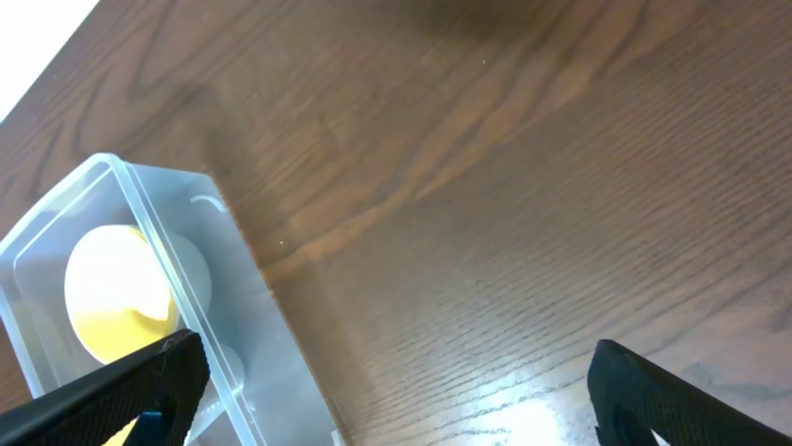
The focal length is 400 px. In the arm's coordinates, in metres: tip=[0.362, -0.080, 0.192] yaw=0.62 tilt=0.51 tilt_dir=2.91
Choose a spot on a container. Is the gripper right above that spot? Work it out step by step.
Container: pixel (262, 408)
Where the gripper would land: (491, 257)
Offset right in the image ≈ -0.200 m
Offset up in the image ≈ -0.150 m
Image right, in the arm's axes = (cos(yaw), sin(yaw)) = (cos(0.62), sin(0.62)) = (0.814, 0.581)
Image up, in the arm's axes = (-sin(yaw), cos(yaw)) = (-0.581, 0.814)
Move = offset right * image right + offset up * image up = -0.200 * (0.814, 0.581) + (-0.150) * (-0.581, 0.814) = (-0.076, -0.238) m
Goal = tip + move = (0.362, -0.080) + (-0.076, -0.238) = (0.286, -0.318) m
Length of the move = sqrt((-0.076)^2 + (-0.238)^2) = 0.250 m
Lined up (within 0.02 m)? 0.250 >= 0.02, so no
